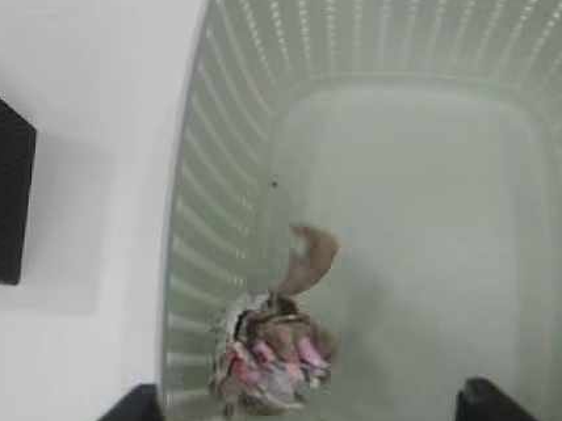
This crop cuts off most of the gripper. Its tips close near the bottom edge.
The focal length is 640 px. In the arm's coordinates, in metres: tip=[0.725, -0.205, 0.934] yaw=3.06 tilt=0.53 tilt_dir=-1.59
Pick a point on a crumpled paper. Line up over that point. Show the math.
Crumpled paper: at (271, 357)
Going straight down, the gripper lands at: (313, 363)
Error right in the picture ≈ -0.014 m
Error up in the picture ≈ 0.004 m
Picture right, in the arm's axes = (cos(yaw), sin(yaw)) = (cos(3.06), sin(3.06)) = (-0.997, 0.082)
Picture up, in the arm's axes = (-sin(yaw), cos(yaw)) = (-0.082, -0.997)
Move = error right · picture right + error up · picture up = -0.014 · (-0.997, 0.082) + 0.004 · (-0.082, -0.997) = (0.014, -0.005) m
Goal = tip + move = (0.725, -0.205) + (0.014, -0.005) = (0.739, -0.210) m
Distance to move = √(0.014² + (-0.005)²) = 0.015 m
Already lined up (within 0.02 m)? 0.015 < 0.02, so yes
